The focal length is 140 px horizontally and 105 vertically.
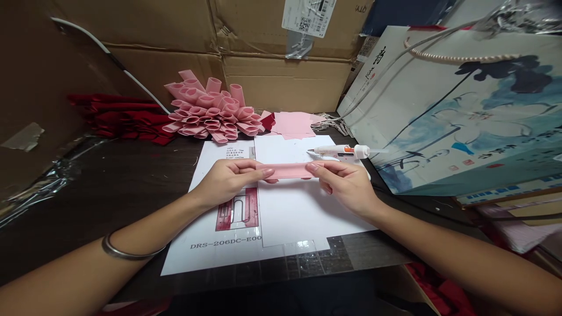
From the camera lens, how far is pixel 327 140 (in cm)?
38.0

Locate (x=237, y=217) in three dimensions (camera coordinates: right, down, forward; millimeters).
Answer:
(-66, 120, 218)

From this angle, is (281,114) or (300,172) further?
(281,114)

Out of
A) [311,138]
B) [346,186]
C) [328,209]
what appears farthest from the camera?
[311,138]

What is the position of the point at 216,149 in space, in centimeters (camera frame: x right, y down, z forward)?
(-14.6, -2.9, 32.2)

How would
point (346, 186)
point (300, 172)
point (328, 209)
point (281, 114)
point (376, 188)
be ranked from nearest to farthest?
point (346, 186)
point (300, 172)
point (328, 209)
point (376, 188)
point (281, 114)

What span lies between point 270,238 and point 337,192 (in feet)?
0.421

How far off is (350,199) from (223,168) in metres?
0.175

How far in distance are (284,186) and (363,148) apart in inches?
6.31

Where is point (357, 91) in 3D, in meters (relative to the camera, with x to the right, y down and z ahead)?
(0.220, -0.258, 0.401)

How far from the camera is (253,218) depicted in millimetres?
219

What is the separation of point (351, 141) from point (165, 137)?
18.18 inches

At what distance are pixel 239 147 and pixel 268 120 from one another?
0.470 feet

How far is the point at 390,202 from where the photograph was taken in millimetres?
253

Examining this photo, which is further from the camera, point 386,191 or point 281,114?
point 281,114

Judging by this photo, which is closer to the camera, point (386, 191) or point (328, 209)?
point (328, 209)

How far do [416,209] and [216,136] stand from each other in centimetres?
43.1

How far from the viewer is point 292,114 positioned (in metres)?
0.415

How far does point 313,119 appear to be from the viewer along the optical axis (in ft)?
1.359

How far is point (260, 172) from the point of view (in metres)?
0.198

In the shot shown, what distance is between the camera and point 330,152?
0.275 m

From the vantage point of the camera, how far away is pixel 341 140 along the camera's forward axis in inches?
15.34

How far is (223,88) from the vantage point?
334 mm
